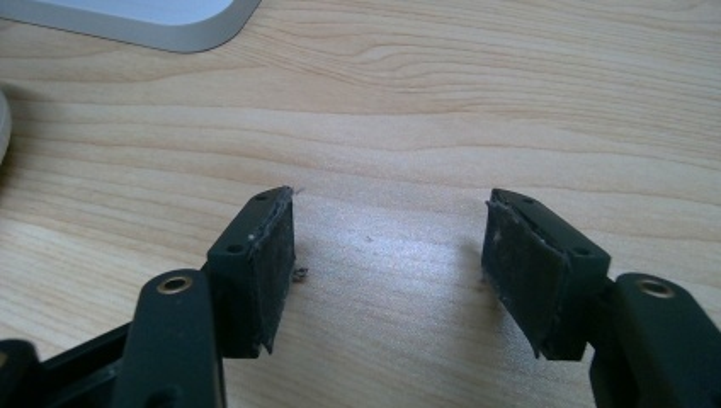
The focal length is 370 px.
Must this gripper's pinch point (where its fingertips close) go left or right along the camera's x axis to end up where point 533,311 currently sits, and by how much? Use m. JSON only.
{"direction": "right", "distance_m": 0.027}

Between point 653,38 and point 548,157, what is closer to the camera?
point 548,157

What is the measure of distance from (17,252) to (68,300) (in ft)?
0.079

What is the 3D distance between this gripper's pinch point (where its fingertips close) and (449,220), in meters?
0.019

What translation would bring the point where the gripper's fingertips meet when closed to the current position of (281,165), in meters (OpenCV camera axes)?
(-0.035, -0.021, 0.010)

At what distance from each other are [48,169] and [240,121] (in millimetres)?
64

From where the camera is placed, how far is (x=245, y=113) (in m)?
0.134

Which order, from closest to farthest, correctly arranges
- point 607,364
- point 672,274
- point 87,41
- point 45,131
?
point 607,364 < point 672,274 < point 45,131 < point 87,41

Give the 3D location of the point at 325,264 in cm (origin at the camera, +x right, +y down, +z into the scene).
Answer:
(-1.0, 1.7, 10.6)

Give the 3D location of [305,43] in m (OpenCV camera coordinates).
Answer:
(-0.022, -0.067, 0.152)

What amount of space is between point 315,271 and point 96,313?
60mm

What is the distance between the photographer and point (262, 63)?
146 millimetres

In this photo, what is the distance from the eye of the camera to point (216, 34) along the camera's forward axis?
0.480ft

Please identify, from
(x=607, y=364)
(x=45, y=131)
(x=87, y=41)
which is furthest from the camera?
(x=87, y=41)

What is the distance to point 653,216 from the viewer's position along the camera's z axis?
0.115 m

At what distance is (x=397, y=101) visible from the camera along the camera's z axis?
13.7 centimetres

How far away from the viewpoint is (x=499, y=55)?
0.151m

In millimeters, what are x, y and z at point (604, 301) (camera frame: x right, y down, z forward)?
(45, 18, 67)

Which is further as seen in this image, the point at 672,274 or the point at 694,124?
the point at 694,124

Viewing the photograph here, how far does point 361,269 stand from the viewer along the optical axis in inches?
4.16

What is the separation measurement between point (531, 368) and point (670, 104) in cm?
11.8

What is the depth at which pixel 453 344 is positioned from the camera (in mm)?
96

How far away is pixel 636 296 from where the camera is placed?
0.201ft

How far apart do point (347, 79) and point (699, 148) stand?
0.420 ft

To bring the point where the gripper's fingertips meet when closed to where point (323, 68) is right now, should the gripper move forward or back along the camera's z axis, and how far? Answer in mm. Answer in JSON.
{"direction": "forward", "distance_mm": 33}

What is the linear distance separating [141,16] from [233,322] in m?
0.136

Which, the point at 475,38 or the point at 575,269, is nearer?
the point at 575,269
